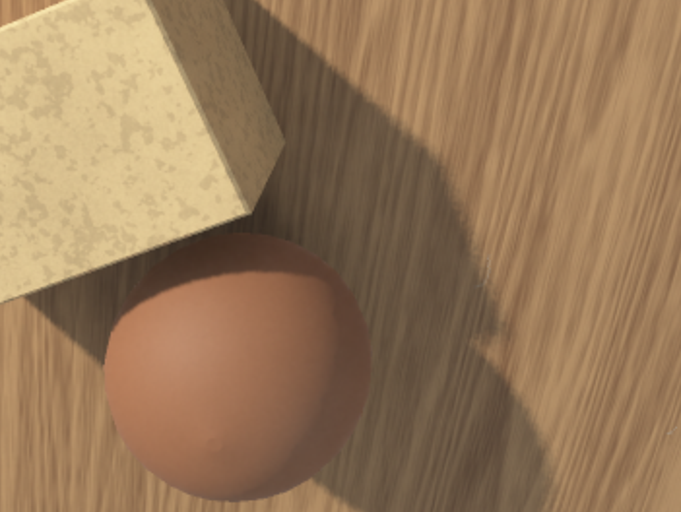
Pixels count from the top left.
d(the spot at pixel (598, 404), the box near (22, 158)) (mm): 179
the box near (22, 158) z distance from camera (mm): 166
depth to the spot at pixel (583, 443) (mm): 254
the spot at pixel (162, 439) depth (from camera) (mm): 183
